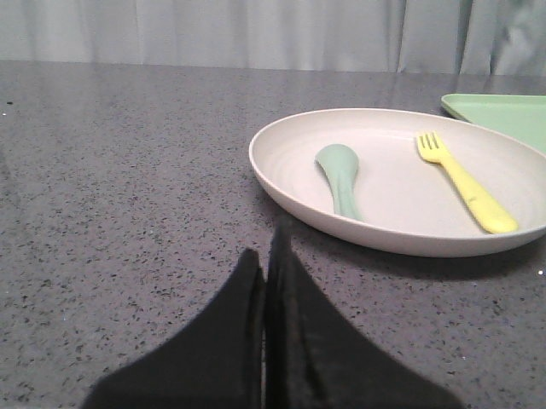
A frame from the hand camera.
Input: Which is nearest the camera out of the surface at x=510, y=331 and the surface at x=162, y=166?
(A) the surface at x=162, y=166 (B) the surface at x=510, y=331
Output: (B)
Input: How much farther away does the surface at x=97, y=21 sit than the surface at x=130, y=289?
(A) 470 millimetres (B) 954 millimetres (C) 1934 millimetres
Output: (A)
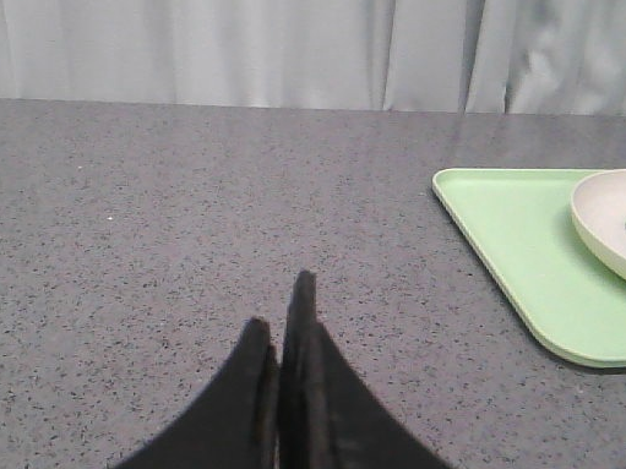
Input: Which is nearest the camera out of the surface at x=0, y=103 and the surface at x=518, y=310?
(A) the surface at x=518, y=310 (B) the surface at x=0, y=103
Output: (A)
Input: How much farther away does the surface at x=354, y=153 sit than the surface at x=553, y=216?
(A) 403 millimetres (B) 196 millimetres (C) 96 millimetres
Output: (C)
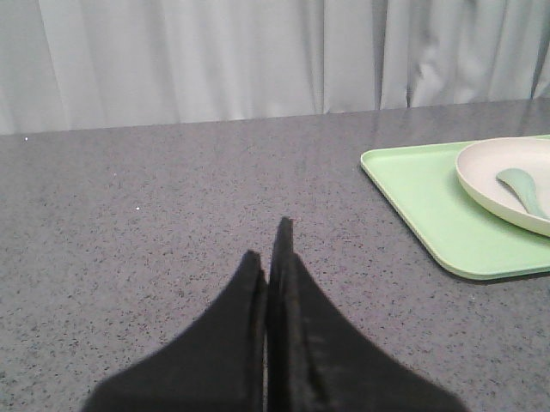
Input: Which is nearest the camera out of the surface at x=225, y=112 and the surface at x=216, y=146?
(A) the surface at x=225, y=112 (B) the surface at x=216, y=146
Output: (B)
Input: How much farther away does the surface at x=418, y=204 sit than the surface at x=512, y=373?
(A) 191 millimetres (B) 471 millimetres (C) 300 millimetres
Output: (A)
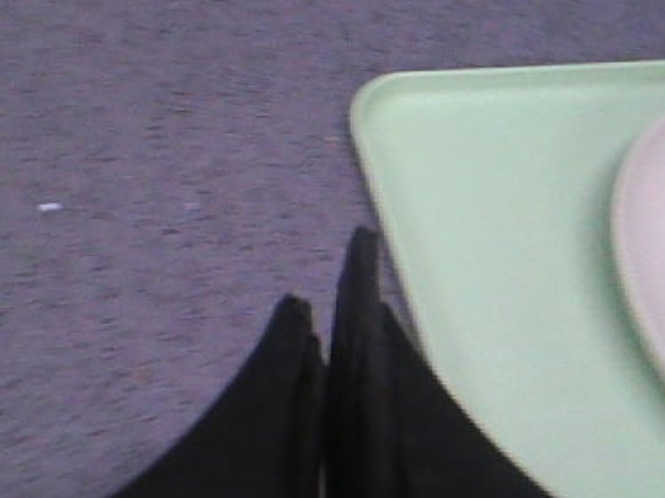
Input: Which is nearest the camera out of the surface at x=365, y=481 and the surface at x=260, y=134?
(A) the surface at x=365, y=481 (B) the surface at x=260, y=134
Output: (A)
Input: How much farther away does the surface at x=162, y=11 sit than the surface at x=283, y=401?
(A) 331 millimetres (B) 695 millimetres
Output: (A)
